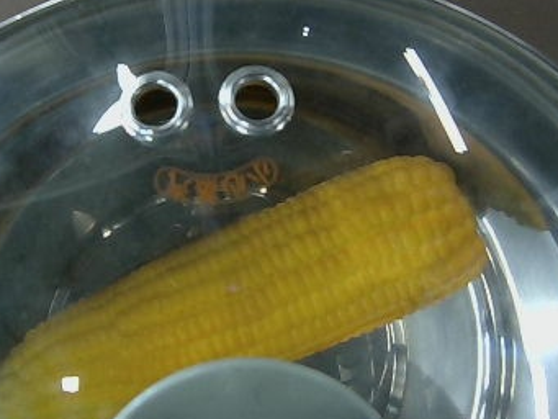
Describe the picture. A cob of yellow corn is seen through a clear glass lid with two metal-ringed holes, above a shiny metal surface.
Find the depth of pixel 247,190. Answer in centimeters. 26.2 cm
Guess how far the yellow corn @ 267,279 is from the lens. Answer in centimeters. 22.8 cm
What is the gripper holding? No gripper fingers are clearly visible, and nothing can be seen being held.
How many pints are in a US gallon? 8 pints
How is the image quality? Slightly soft, with bright reflections
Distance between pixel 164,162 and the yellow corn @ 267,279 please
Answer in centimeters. 5.8 cm
